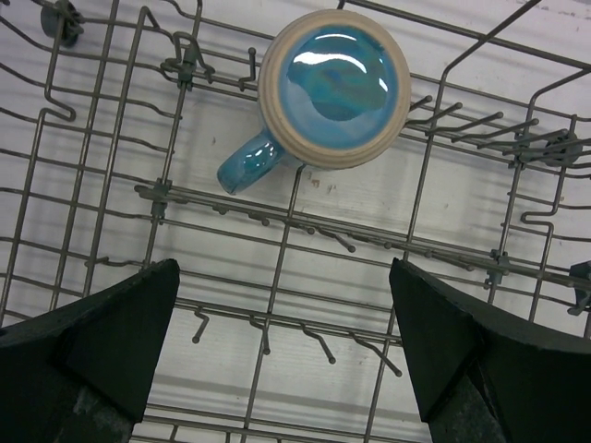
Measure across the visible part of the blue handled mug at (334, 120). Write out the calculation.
Physical size ≈ 7.6 cm
Edges: (258, 89), (390, 143)
Apparent size = √((390 - 258)² + (143 - 89)²) = 143 px
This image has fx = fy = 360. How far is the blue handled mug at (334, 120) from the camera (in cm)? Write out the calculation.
Distance from the camera = focal length · physical size / apparent size = 360 · 7.6 / 143 = 19.1 cm
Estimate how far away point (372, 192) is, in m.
0.351
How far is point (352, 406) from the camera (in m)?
0.351
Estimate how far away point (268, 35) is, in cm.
32.3
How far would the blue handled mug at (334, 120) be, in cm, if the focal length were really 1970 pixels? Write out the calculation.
Distance from the camera = focal length · physical size / apparent size = 1970 · 7.6 / 143 = 104.7 cm
